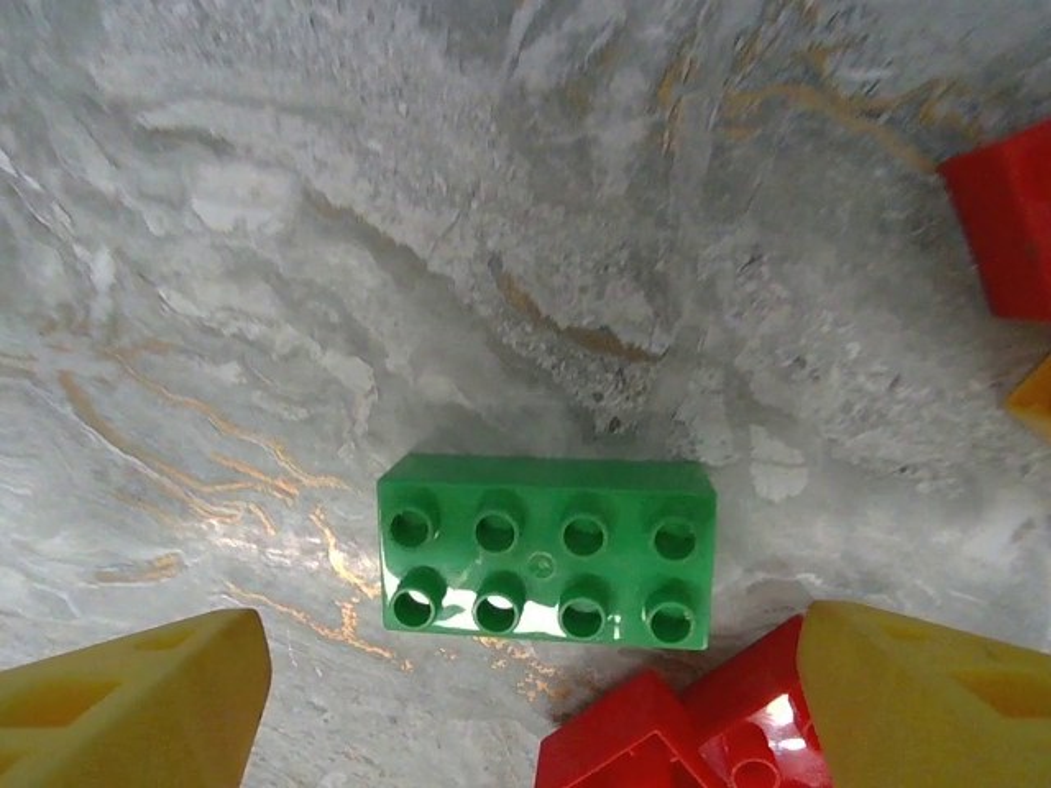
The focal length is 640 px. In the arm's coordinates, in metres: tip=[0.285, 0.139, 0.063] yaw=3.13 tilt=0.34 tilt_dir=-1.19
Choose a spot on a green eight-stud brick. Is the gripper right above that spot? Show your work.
Green eight-stud brick: at (547, 547)
Where the gripper would land: (553, 564)
Gap right in the image ≈ -0.001 m
Gap up in the image ≈ 0.004 m
Image right, in the arm's axes = (cos(yaw), sin(yaw)) = (cos(3.13), sin(3.13)) = (-1.000, 0.012)
Image up, in the arm's axes = (-sin(yaw), cos(yaw)) = (-0.012, -1.000)
Move = gap right × image right + gap up × image up = -0.001 × (-1.000, 0.012) + 0.004 × (-0.012, -1.000) = (0.001, -0.004) m
Goal = tip + move = (0.285, 0.139) + (0.001, -0.004) = (0.286, 0.135) m
Length of the move = √(0.001² + (-0.004)²) = 0.004 m
Lined up (within 0.02 m)? 0.004 < 0.02, so yes
